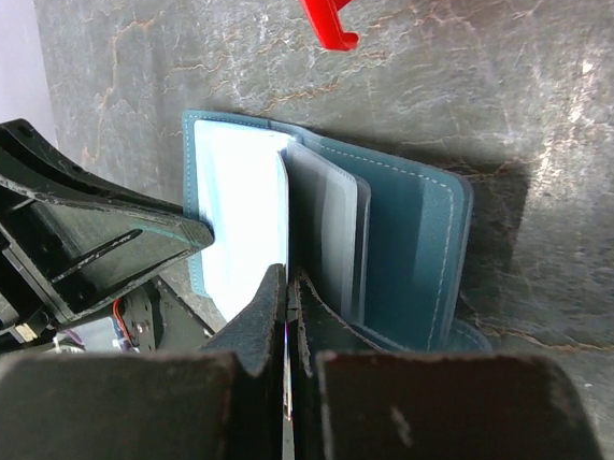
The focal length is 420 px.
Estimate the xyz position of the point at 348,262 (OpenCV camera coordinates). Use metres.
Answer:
(0.012, 0.009, 0.121)

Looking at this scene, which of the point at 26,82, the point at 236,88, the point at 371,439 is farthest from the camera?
the point at 26,82

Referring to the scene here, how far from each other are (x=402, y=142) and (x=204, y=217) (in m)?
0.121

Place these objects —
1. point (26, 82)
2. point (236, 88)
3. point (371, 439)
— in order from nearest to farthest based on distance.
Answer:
1. point (371, 439)
2. point (236, 88)
3. point (26, 82)

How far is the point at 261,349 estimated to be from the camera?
78mm

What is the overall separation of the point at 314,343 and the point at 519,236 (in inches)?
2.49

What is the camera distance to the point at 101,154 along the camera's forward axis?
38.4cm

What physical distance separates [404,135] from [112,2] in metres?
0.265

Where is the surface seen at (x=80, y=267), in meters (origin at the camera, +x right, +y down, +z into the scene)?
(-0.115, 0.019, 0.209)

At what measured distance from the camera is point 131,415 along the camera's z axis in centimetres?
3.1

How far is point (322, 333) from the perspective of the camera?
0.088m

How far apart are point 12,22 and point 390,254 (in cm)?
60.2

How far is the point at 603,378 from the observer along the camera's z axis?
0.334 feet

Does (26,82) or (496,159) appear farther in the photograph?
(26,82)

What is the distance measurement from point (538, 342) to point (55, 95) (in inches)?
21.61

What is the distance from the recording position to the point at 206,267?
22.7cm

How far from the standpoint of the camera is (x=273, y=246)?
0.177m

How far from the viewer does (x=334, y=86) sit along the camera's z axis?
14.7 centimetres

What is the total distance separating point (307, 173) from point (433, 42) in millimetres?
54

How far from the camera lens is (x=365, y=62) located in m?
0.135

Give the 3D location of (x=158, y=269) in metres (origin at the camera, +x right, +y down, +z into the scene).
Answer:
(-0.077, 0.020, 0.217)

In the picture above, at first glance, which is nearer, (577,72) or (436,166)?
(577,72)

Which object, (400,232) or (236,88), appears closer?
(400,232)
